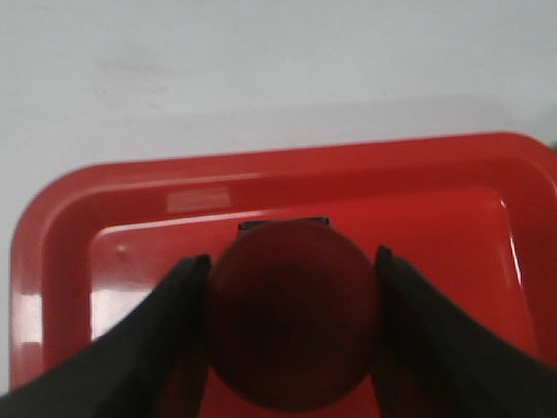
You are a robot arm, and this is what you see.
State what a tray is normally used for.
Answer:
Holding or carrying items
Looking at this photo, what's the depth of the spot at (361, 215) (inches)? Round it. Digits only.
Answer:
11
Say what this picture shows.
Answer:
A dark red, rounded object is held between dark gripper fingers above a red tray on a pale surface.
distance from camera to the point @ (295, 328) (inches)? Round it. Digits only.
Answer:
4
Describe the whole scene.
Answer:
A red tray with rounded corners sits on a whitish surface. In front of it, close to the camera, is a blurry, dark red round object between two dark gripper fingers. A small black item is partly visible just behind the round object, and a bit of green shows at the right edge.
